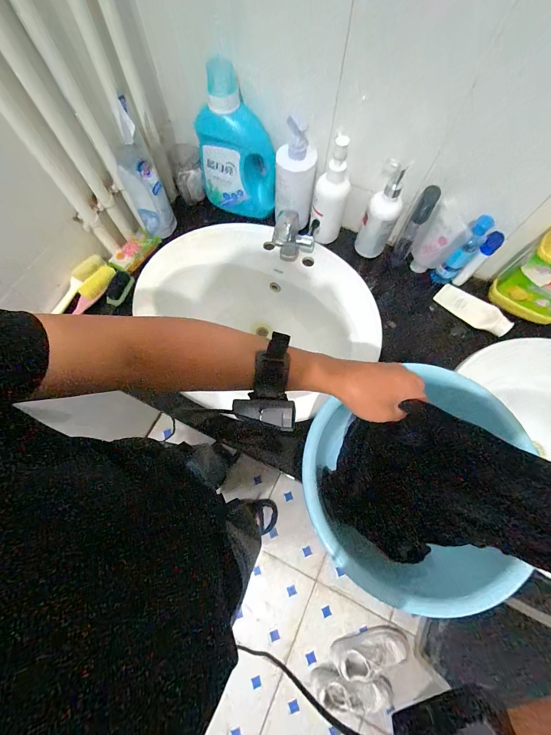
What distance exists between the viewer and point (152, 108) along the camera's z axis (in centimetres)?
63.1

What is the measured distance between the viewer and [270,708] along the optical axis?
1.037 metres

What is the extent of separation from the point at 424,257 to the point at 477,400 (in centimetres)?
34.5

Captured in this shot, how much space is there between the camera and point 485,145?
0.473 meters

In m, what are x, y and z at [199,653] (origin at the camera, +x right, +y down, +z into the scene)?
(-0.081, 0.302, 0.316)

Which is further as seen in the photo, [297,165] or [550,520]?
[297,165]

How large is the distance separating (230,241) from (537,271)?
608 mm

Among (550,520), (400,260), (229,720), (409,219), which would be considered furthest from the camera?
(229,720)

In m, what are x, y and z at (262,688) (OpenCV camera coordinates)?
(-0.047, 1.136, 1.058)

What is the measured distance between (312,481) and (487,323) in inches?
19.60

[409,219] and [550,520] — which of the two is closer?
[550,520]

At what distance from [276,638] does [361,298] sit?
4.110 ft

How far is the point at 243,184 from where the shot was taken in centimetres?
65.6

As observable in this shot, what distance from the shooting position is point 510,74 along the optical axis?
0.397 m

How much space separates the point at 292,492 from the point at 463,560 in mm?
889

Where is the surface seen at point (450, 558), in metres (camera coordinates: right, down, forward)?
(0.248, 0.271, 0.425)

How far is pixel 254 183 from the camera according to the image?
64.7 centimetres

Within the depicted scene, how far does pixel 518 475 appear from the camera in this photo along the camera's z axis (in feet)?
0.805

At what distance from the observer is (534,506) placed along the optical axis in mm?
237

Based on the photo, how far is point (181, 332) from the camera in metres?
0.316

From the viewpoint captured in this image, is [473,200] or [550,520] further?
[473,200]

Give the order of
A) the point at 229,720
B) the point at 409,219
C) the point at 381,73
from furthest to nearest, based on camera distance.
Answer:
1. the point at 229,720
2. the point at 409,219
3. the point at 381,73

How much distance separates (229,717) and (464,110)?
1755 millimetres
